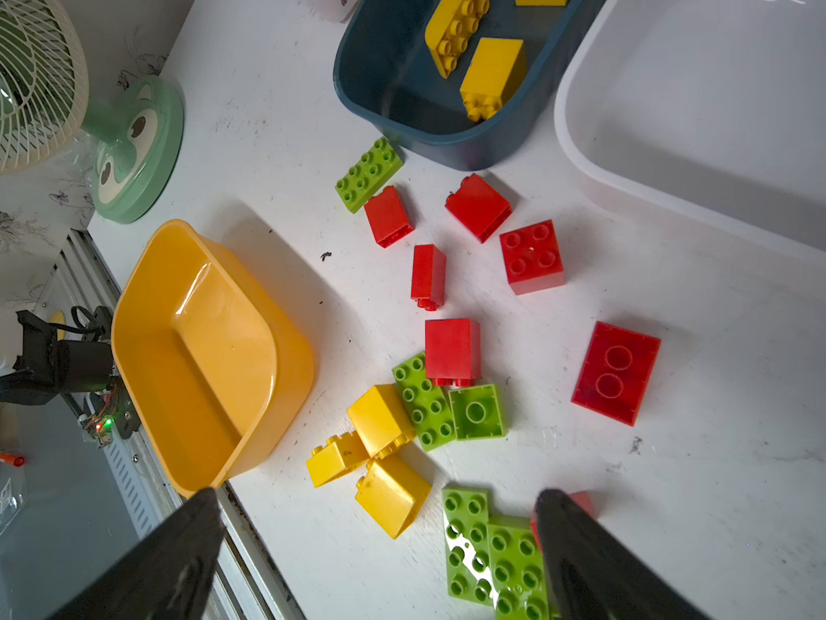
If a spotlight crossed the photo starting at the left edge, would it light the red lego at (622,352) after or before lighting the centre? after
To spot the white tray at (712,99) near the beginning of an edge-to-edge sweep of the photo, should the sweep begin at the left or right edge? right
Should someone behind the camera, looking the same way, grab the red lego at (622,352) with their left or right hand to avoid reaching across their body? right
